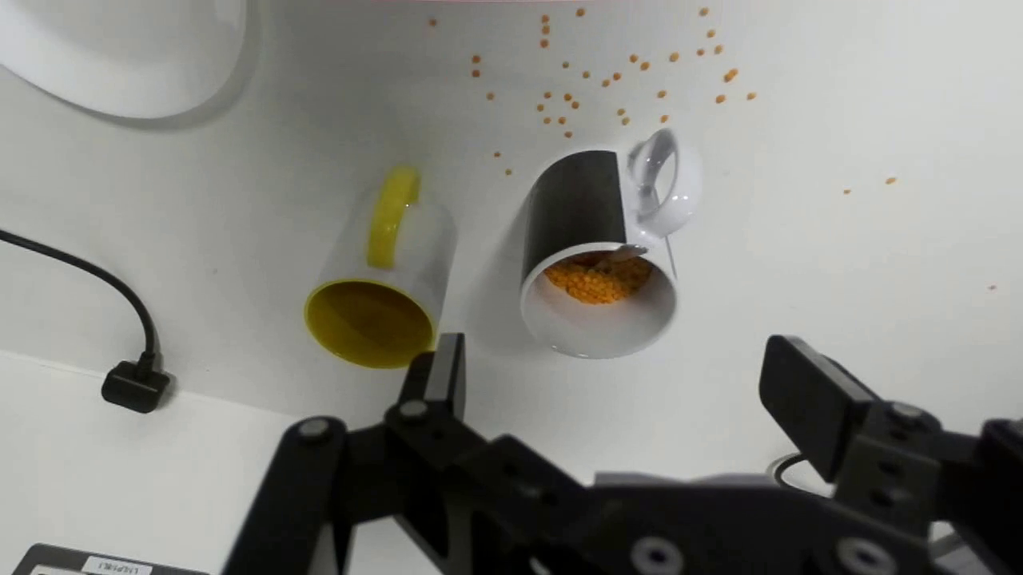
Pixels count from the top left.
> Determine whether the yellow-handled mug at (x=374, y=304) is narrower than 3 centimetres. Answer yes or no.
no
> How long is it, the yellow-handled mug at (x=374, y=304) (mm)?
119 millimetres, roughly.
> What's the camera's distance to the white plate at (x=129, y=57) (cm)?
It's roughly 32.8 centimetres from the lens.
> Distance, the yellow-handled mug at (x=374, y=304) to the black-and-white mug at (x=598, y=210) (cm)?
Looks like 15.7 centimetres.
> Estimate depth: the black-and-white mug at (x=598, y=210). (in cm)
The depth is 29.9 centimetres.
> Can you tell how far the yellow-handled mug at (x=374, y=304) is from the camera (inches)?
Its depth is about 14.1 inches.
